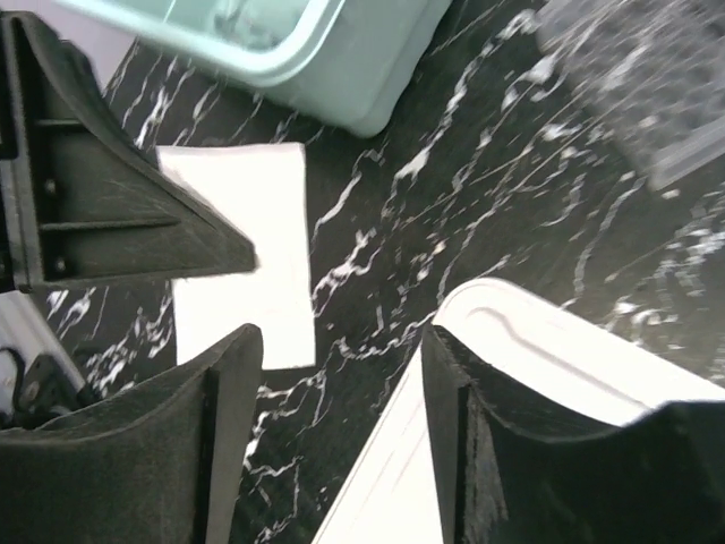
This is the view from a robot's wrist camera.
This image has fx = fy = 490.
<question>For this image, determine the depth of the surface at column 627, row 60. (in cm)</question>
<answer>31.7</answer>
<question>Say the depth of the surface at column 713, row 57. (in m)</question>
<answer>0.294</answer>
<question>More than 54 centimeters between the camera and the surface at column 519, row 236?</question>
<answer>No.</answer>
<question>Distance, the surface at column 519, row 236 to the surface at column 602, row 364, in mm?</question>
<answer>96</answer>
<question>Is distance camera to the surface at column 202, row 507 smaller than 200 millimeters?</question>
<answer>Yes.</answer>
